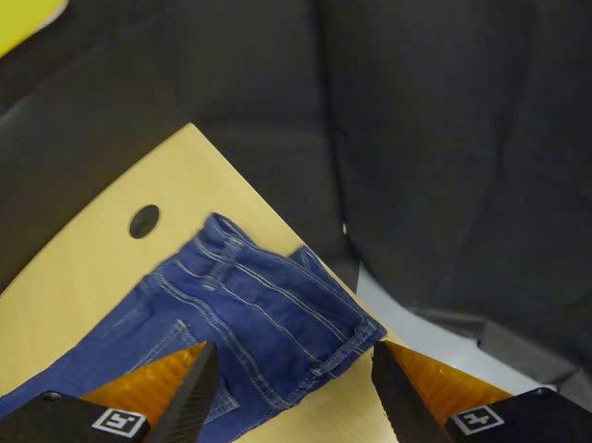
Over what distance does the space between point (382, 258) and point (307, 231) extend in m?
0.182

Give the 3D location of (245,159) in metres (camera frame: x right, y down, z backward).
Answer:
(-0.084, -0.118, -0.507)

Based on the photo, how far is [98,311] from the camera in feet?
1.003

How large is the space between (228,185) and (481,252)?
0.412m

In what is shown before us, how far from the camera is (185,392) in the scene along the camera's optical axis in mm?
97

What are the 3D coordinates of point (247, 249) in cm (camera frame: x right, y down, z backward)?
(-3.9, 2.6, -24.8)

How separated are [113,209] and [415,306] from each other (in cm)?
71.7

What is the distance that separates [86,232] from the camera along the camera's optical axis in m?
0.382

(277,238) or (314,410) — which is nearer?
(314,410)

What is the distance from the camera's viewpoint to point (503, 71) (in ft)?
0.761

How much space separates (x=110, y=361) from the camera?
0.251 m

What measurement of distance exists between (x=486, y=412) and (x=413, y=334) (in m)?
0.791

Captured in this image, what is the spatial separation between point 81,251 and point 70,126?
199 millimetres

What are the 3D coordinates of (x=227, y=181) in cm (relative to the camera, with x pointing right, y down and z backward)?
(-7.8, -5.2, -34.6)

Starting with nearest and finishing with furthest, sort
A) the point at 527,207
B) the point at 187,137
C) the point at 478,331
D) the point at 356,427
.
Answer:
the point at 356,427
the point at 527,207
the point at 187,137
the point at 478,331

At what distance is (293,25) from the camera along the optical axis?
13.43 inches

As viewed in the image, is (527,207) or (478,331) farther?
(478,331)

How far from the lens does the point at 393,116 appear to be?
38.1cm

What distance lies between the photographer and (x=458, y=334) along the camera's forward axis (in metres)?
0.688

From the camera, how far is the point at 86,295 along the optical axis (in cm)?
32.4

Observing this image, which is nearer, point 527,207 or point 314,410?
point 314,410

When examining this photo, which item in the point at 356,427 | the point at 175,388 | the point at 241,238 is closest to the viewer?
the point at 175,388

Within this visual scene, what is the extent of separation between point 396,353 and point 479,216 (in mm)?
365
